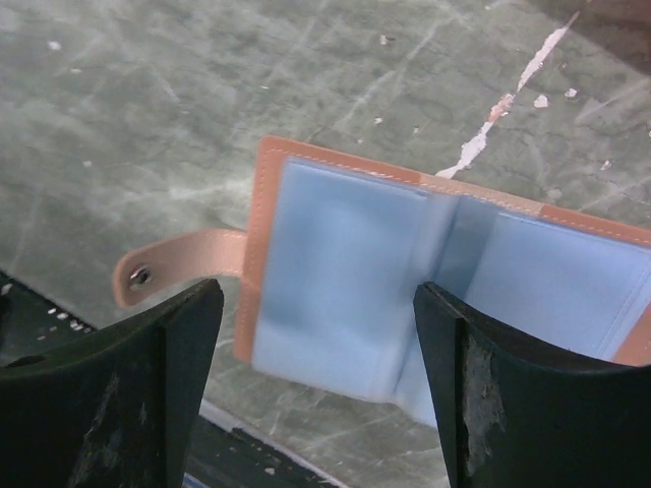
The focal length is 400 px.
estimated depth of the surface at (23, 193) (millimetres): 178
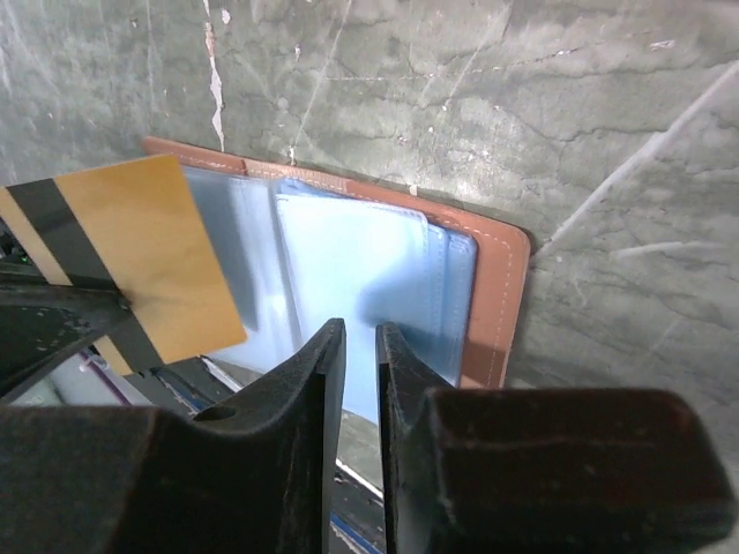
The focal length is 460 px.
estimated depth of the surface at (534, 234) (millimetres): 113
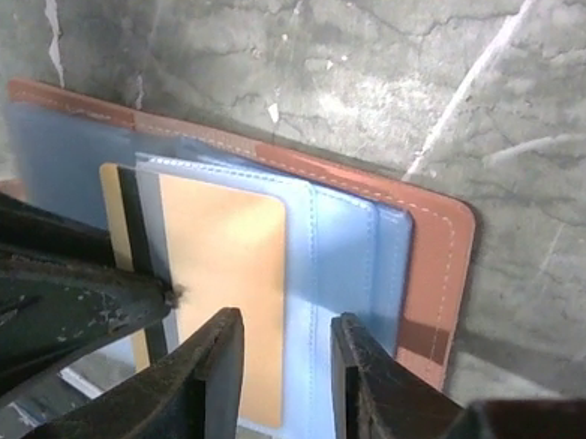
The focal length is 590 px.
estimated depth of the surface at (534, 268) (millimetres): 124
